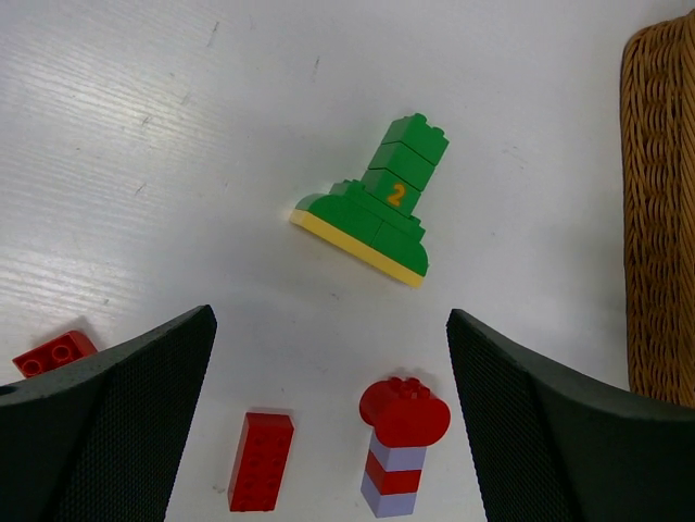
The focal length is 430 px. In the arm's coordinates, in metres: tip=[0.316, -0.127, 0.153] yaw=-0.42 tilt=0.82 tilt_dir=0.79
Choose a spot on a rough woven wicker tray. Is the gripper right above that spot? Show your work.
Rough woven wicker tray: pixel (657, 82)
Going straight down, the gripper lands at: (261, 263)
Offset right in the image ≈ 0.306 m
Offset up in the image ≈ 0.140 m
Image right, in the arm's axes = (cos(yaw), sin(yaw)) = (cos(-0.42), sin(-0.42)) = (0.913, -0.408)
Image up, in the arm's axes = (-sin(yaw), cos(yaw)) = (0.408, 0.913)
Move = offset right × image right + offset up × image up = 0.306 × (0.913, -0.408) + 0.140 × (0.408, 0.913) = (0.336, 0.003) m
Target = tip + move = (0.316, -0.127) + (0.336, 0.003) = (0.652, -0.124) m
Distance to move = √(0.336² + 0.003²) = 0.336 m
Lined up (within 0.02 m)? 0.336 ≥ 0.02, so no
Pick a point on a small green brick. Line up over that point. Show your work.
Small green brick: pixel (411, 131)
Going straight down, the gripper lands at: (261, 263)
Offset right in the image ≈ 0.089 m
Offset up in the image ≈ 0.086 m
Image right, in the arm's axes = (cos(yaw), sin(yaw)) = (cos(-0.42), sin(-0.42)) = (0.913, -0.408)
Image up, in the arm's axes = (-sin(yaw), cos(yaw)) = (0.408, 0.913)
Move = offset right × image right + offset up × image up = 0.089 × (0.913, -0.408) + 0.086 × (0.408, 0.913) = (0.116, 0.042) m
Target = tip + move = (0.316, -0.127) + (0.116, 0.042) = (0.432, -0.085) m
Distance to move = √(0.116² + 0.042²) = 0.123 m
Lined up before the move (within 0.02 m)? 0.123 ≥ 0.02, so no
